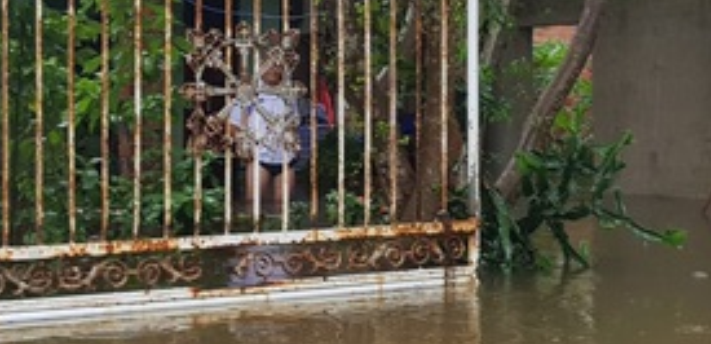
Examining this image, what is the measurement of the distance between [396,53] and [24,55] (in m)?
1.97

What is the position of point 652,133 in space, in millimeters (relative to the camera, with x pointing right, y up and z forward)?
(2896, 377, 14823)

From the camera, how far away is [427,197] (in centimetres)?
788

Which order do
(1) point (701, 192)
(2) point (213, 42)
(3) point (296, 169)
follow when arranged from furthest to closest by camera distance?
1. (1) point (701, 192)
2. (3) point (296, 169)
3. (2) point (213, 42)

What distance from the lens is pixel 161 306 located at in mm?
6800

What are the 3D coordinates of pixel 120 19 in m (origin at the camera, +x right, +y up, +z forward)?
(-1.22, 0.79, 7.96)

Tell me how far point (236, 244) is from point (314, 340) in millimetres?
773

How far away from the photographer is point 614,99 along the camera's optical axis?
15281 millimetres

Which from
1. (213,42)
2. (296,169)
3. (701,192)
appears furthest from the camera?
(701,192)

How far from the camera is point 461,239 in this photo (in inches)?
303

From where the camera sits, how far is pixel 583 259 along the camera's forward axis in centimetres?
890

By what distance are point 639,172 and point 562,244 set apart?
647 centimetres

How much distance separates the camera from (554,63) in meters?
18.1

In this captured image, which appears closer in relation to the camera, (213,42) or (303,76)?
(213,42)

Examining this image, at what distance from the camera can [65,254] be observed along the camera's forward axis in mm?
6513

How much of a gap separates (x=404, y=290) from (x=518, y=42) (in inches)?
366

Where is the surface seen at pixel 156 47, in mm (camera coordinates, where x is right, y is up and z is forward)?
(-1042, 651, 8032)

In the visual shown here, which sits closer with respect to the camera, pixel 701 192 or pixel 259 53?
pixel 259 53

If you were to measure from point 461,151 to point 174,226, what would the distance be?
63.4 inches

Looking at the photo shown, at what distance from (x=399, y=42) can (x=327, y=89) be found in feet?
3.08

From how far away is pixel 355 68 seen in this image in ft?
27.8

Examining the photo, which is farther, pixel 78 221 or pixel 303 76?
pixel 303 76

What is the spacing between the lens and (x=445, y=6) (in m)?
7.57
